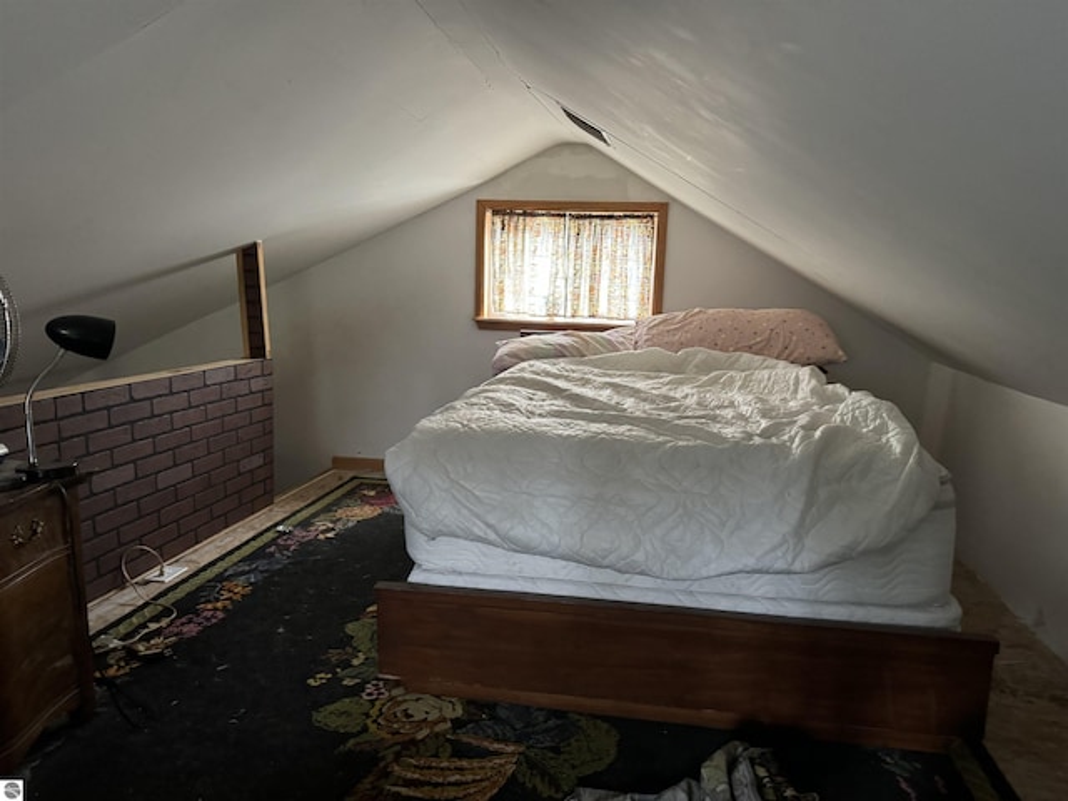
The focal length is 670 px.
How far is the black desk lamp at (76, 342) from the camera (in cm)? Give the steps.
Endpoints: (84, 314), (36, 482)
Real size ≈ 40.6 cm
Size in the image = √((84 - 36)² + (482 - 314)²) = 175 px
Distance from the camera = focal length · real size / size in the image = 670 · 40.6 / 175 = 155.4 cm
